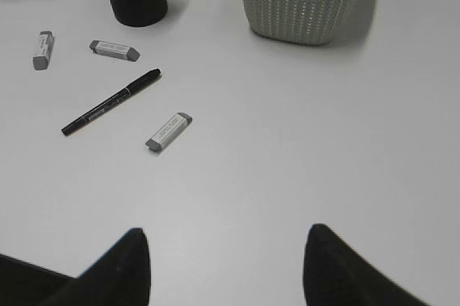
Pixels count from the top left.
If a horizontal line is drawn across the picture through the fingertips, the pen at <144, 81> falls above it.
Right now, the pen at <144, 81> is 40 centimeters from the gripper tips.
